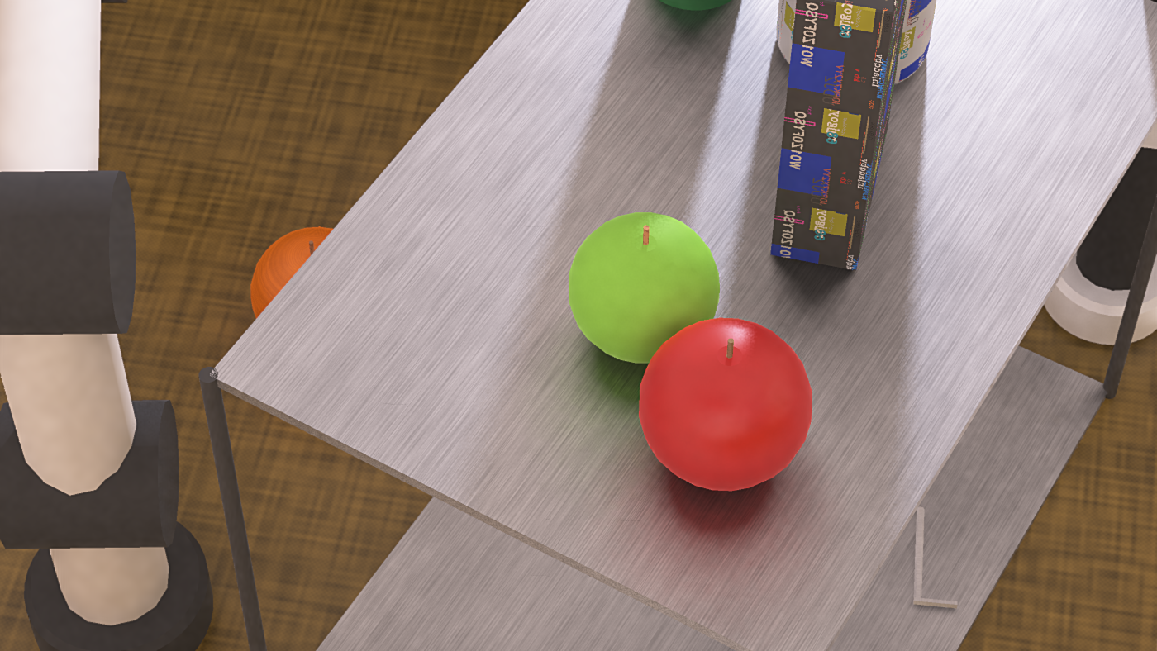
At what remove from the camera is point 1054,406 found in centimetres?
147.2

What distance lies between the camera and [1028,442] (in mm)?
1457

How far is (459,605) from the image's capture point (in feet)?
4.553

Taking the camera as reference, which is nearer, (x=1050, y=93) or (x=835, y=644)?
(x=1050, y=93)

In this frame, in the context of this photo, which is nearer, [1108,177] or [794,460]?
[794,460]

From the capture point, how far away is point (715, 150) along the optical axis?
119.5 centimetres

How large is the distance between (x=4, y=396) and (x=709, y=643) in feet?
1.433

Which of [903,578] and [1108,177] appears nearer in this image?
[1108,177]

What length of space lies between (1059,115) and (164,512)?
0.479m

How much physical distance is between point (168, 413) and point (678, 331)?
13.10 inches

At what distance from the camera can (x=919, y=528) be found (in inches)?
55.75

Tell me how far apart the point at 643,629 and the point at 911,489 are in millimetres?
333

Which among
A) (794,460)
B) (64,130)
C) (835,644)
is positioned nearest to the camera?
(794,460)

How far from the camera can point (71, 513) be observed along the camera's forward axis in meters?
1.252

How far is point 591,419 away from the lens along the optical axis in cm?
110.0

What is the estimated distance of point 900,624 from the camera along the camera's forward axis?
138.2 cm

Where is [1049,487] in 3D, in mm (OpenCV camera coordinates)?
(265, 91, 1438)

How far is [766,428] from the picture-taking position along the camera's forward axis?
103.2 centimetres

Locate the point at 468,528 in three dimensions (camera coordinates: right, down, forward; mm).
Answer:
(-61, 113, 1419)

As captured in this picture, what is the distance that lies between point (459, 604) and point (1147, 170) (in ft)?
1.464

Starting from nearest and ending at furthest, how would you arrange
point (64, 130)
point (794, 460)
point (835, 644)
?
point (794, 460)
point (64, 130)
point (835, 644)

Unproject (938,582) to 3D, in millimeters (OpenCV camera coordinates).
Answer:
(197, 141, 1399)

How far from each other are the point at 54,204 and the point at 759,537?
0.341m
